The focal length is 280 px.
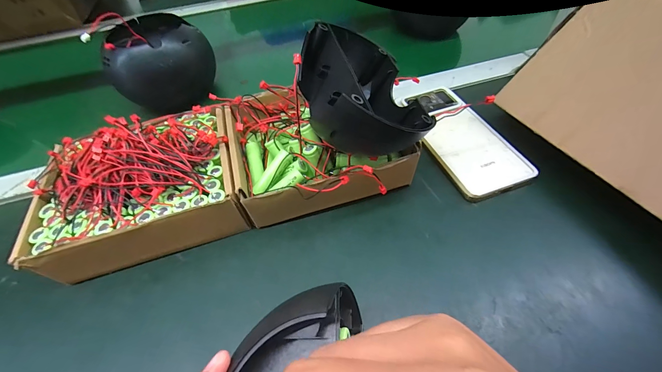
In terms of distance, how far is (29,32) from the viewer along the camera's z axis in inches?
23.69

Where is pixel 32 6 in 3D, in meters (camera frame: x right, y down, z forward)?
(-0.595, -0.358, 0.564)

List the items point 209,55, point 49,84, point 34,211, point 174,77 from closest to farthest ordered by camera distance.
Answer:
point 34,211, point 174,77, point 209,55, point 49,84

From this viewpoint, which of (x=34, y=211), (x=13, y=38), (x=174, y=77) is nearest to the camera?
(x=34, y=211)

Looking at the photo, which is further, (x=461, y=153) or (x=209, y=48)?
(x=209, y=48)

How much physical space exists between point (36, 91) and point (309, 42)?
541mm

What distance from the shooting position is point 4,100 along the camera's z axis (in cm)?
45.8

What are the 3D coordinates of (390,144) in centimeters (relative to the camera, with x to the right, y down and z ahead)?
(4.8, -3.3, 22.6)

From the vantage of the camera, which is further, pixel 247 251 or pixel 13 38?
pixel 13 38

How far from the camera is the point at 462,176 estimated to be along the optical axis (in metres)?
0.279

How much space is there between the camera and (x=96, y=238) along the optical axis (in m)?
0.216

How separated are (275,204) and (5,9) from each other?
0.750 m

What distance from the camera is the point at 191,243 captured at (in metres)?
0.260

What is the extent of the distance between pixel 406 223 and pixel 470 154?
106 millimetres

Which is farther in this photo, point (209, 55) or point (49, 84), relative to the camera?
point (49, 84)

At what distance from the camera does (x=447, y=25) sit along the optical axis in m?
0.477

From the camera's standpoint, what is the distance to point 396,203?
276mm

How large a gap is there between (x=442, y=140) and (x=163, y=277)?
0.997ft

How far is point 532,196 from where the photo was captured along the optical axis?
0.867 ft

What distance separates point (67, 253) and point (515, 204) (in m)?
0.379

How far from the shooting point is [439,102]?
13.57 inches

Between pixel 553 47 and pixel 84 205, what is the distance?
1.446 ft

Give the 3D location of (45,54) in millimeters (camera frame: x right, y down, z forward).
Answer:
(-584, -270, 580)
